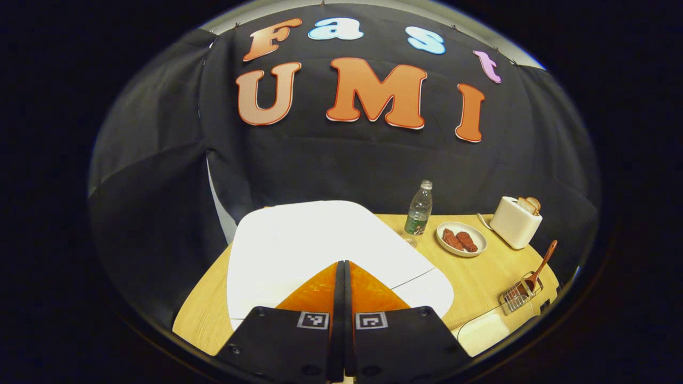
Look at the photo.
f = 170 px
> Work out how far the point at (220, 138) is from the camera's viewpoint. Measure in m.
0.632 m.
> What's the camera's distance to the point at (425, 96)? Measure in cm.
48.0 cm.
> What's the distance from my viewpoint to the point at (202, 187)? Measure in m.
0.638 m.
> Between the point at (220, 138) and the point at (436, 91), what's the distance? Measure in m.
0.973 m.
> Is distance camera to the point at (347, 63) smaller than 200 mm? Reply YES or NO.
NO.
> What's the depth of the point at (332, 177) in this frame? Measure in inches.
26.0 in.
